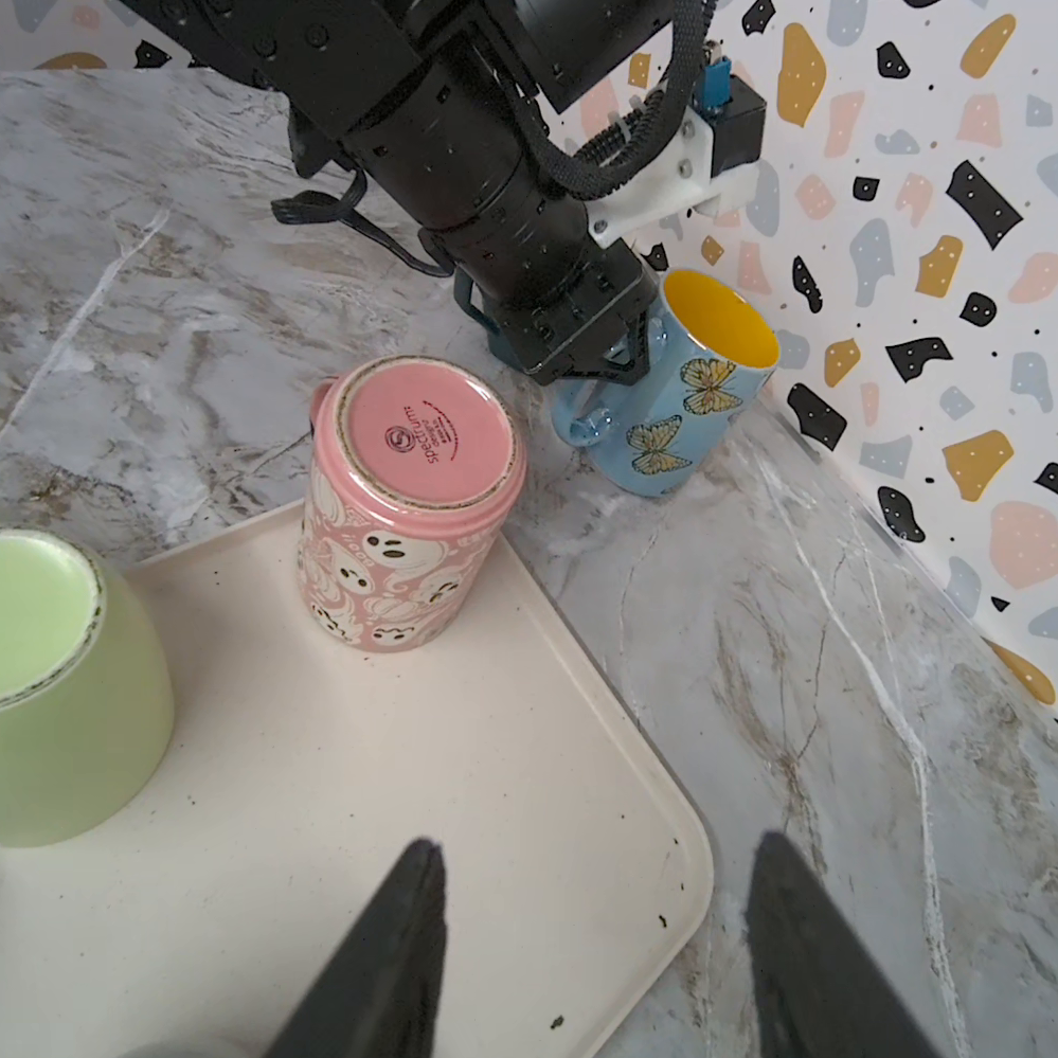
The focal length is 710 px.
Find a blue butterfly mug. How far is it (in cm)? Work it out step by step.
Position in the image: (647, 430)
Endpoints: (594, 464), (739, 296)
Apparent span = √((739 − 594)² + (464 − 296)²) = 222 px
Real span ≈ 13.4 cm
Distance from the camera = focal length × real span ÷ apparent span = 710 × 13.4 ÷ 222 = 42.9 cm
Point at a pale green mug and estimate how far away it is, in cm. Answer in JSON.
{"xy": [12, 677], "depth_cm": 20.6}
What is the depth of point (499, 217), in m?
0.273
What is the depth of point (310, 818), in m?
0.303
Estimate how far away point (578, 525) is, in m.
0.447
